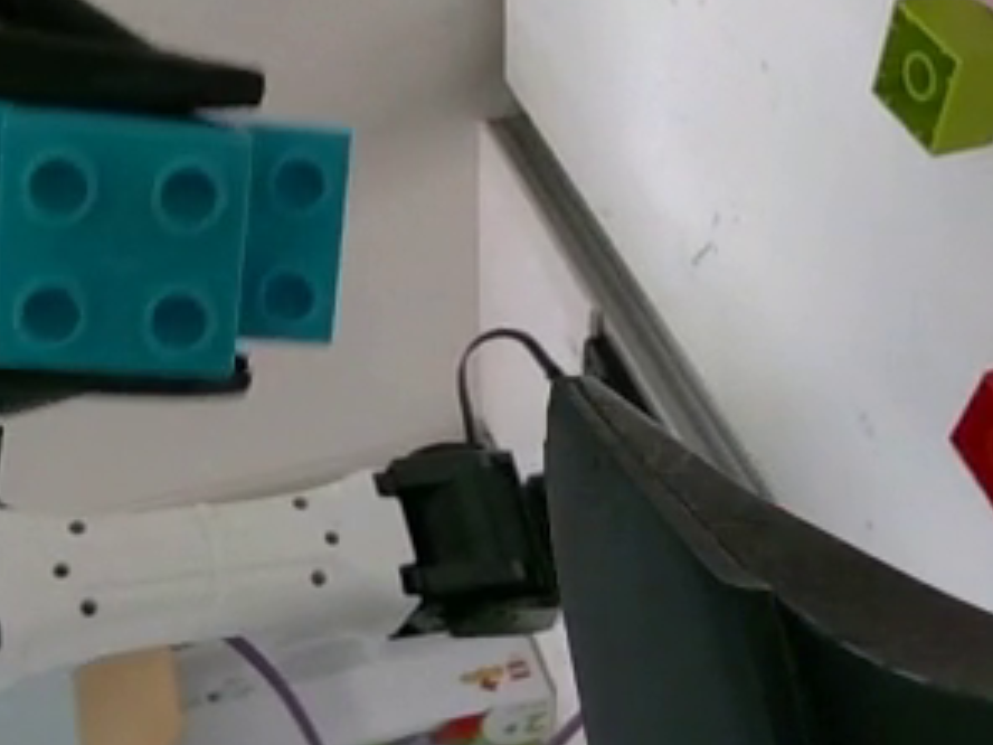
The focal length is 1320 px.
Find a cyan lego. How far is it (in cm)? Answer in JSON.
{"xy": [122, 209], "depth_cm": 16.4}
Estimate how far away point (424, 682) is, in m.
0.980
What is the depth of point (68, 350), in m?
0.167
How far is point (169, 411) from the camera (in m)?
0.956
